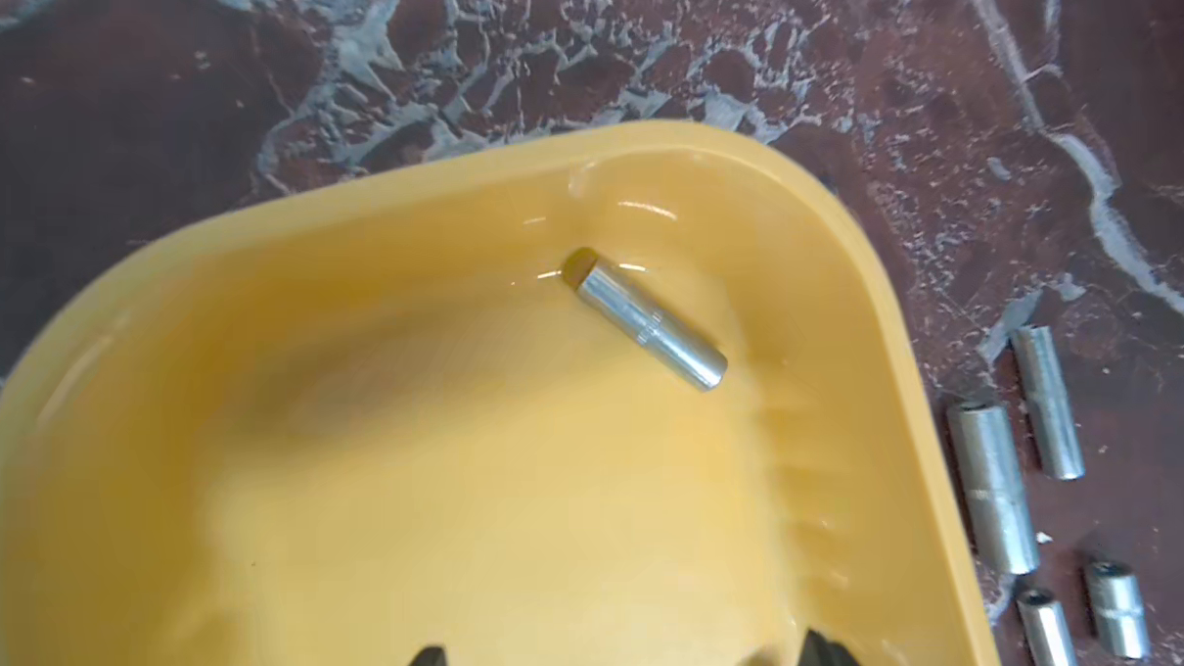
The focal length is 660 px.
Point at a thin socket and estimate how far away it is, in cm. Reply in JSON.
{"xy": [660, 332], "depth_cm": 17.9}
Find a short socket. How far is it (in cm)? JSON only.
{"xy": [1116, 605], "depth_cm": 21.3}
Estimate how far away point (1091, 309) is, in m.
0.234
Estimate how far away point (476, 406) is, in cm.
17.4
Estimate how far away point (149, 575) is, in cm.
13.1
